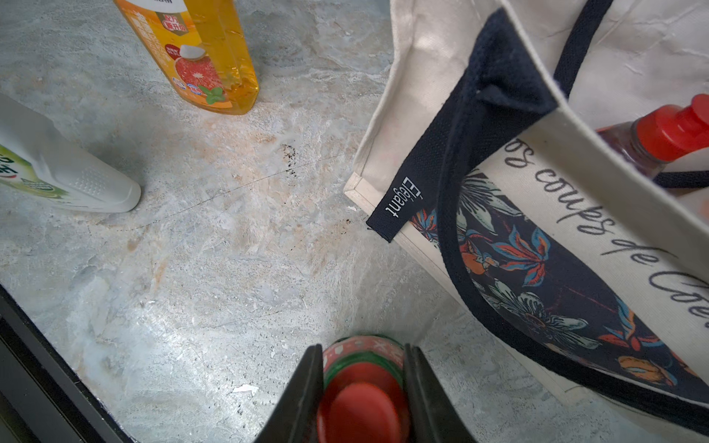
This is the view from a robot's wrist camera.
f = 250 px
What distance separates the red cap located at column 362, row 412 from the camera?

2.6 inches

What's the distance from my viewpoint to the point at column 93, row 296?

9.6 inches

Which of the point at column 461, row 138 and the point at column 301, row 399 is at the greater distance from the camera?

the point at column 461, row 138

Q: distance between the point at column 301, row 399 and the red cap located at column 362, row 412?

0.7 inches

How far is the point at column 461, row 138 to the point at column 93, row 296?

13.8 inches

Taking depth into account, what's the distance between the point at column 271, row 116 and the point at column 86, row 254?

9.5 inches

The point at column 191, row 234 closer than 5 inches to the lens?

no

